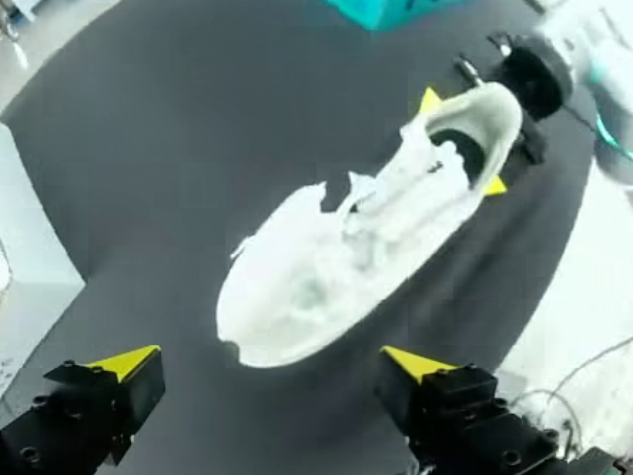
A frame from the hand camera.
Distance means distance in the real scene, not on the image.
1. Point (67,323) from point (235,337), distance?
19.8 centimetres
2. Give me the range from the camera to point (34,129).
23.9 centimetres
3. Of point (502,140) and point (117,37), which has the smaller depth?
point (502,140)
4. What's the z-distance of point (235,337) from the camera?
18.9 centimetres
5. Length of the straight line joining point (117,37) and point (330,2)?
28.8 centimetres
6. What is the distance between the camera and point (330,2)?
30.3 centimetres
